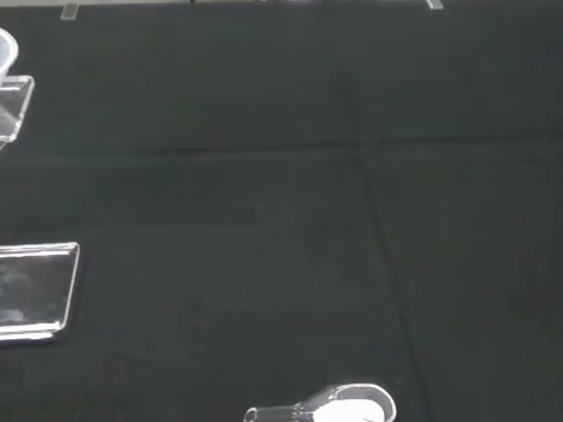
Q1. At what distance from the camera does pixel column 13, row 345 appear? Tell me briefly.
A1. About 57.9 centimeters from the camera.

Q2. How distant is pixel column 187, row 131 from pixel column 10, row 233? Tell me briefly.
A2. About 21.4 centimeters, straight-line.

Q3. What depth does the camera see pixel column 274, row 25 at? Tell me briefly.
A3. Looks like 96.9 centimeters.

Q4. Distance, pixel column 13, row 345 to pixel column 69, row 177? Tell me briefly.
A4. Around 20.6 centimeters.

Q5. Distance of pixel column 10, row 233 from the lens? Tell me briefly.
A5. I'd say 67.1 centimeters.

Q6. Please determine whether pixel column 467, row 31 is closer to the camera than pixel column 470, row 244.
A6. no

